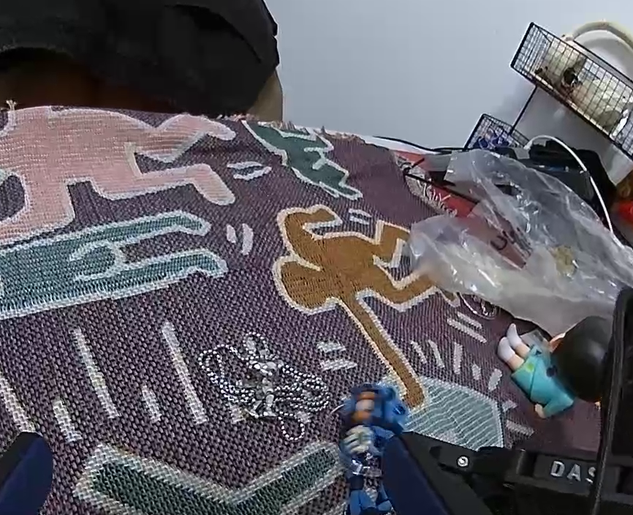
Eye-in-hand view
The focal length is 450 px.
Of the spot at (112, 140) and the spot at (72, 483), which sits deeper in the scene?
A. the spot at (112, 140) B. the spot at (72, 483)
A. the spot at (112, 140)

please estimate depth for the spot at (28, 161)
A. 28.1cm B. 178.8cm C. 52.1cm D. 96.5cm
A. 28.1cm

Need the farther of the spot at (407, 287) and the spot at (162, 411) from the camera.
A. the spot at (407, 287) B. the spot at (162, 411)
A. the spot at (407, 287)

